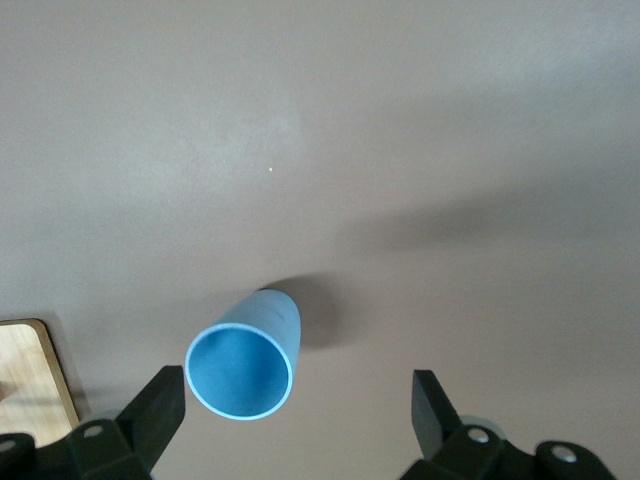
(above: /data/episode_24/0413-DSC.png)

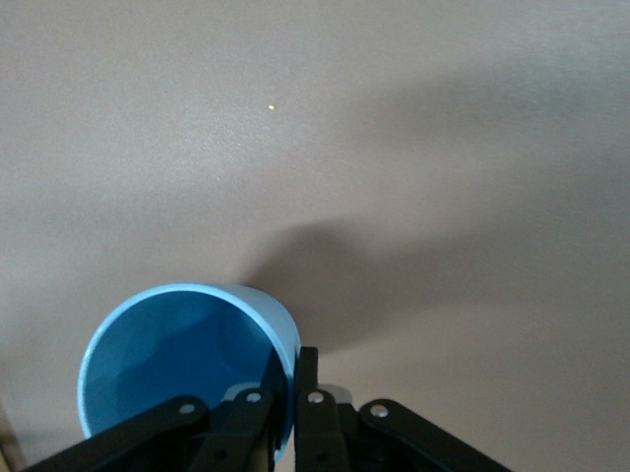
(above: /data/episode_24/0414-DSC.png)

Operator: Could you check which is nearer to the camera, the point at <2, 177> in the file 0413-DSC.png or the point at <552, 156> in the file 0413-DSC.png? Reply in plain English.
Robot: The closer one is the point at <552, 156> in the file 0413-DSC.png.
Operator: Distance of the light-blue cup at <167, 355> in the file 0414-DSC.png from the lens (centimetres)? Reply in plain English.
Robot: Looks like 18.5 cm.
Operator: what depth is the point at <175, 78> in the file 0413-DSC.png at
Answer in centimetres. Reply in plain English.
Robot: 32.6 cm from the camera.
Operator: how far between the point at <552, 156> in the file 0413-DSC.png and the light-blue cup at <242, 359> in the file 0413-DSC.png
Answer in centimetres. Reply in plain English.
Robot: That's roughly 31.8 cm.
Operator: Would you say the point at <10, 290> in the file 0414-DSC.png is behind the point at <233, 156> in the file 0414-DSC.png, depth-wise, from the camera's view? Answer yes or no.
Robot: Yes.
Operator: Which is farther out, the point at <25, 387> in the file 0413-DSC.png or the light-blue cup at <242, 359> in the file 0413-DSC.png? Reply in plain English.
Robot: The point at <25, 387> in the file 0413-DSC.png is deeper.
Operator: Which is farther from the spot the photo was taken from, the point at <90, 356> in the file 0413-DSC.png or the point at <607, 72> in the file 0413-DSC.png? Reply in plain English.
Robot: The point at <90, 356> in the file 0413-DSC.png sits farther back.
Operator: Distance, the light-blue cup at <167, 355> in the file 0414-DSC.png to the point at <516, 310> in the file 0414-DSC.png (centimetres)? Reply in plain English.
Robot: About 19.2 cm, straight-line.
